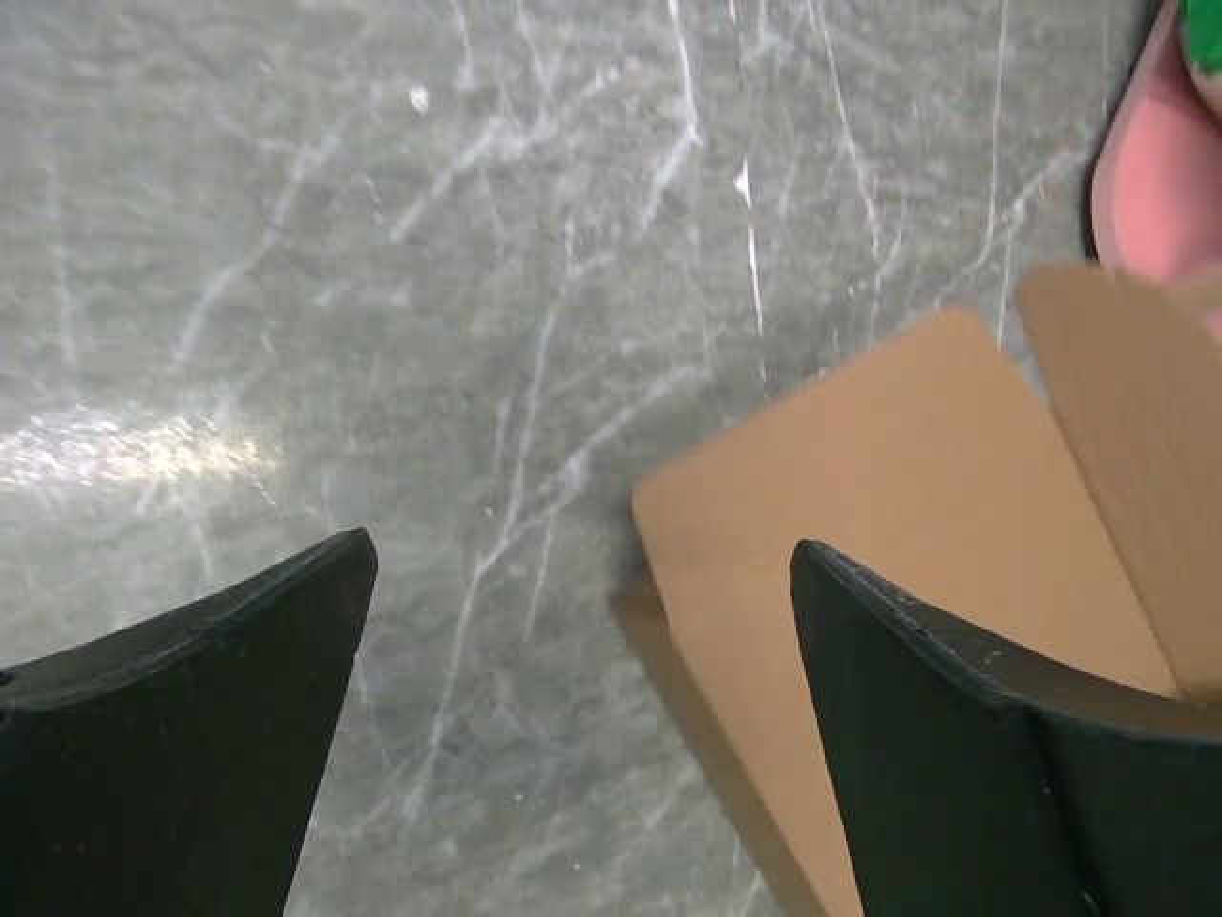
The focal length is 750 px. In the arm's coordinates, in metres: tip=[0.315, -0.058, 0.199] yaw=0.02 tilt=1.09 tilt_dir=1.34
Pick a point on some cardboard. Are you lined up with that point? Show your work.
Cardboard: at (923, 459)
Where the gripper would land if lowered straight down: (405, 563)
Gap right in the picture ~ 0.180 m
Gap up in the picture ~ 0.044 m
Picture right, in the arm's axes = (cos(yaw), sin(yaw)) = (cos(0.02), sin(0.02)) = (1.000, 0.020)
Picture up, in the arm's axes = (-sin(yaw), cos(yaw)) = (-0.020, 1.000)
Move = gap right * picture right + gap up * picture up = 0.180 * (1.000, 0.020) + 0.044 * (-0.020, 1.000) = (0.179, 0.048) m
Goal = tip + move = (0.315, -0.058) + (0.179, 0.048) = (0.494, -0.010) m
Length of the move = sqrt(0.179**2 + 0.048**2) = 0.185 m
Lined up (within 0.02 m)? 0.185 >= 0.02, so no
